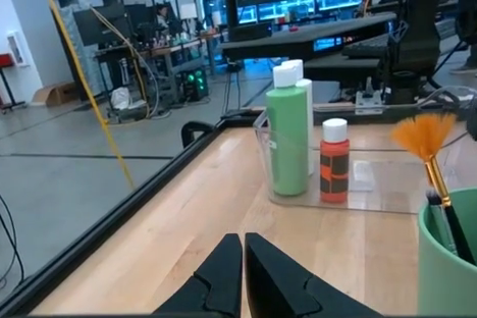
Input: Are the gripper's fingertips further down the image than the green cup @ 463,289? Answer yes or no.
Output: No.
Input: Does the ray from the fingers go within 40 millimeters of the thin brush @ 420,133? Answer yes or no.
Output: no
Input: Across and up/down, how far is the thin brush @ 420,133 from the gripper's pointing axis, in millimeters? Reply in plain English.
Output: To line the gripper up with the thin brush @ 420,133 in its own frame, it should move 103 millimeters right and 23 millimeters up.
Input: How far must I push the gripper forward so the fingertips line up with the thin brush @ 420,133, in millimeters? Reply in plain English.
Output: Moving straight along its axis, the tool tip reaches the level of the thin brush @ 420,133 after 78 millimeters.
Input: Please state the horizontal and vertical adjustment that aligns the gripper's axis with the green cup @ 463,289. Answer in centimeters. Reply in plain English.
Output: To line the gripper up with the green cup @ 463,289 in its own frame, it should move 9.9 centimeters right and 3.4 centimeters down.
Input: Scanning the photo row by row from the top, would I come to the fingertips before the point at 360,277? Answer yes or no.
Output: Yes.
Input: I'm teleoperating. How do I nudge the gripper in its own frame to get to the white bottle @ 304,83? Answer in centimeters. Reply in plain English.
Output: The TCP reaches the white bottle @ 304,83 after a tool-frame translation of 11.3 centimeters right, 3.7 centimeters up and 35.4 centimeters forward.
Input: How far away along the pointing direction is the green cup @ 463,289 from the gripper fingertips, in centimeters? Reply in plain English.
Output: The axial distance from the jaws to the green cup @ 463,289 is 2.0 centimeters.
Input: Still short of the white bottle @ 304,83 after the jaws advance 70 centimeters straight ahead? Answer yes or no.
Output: no
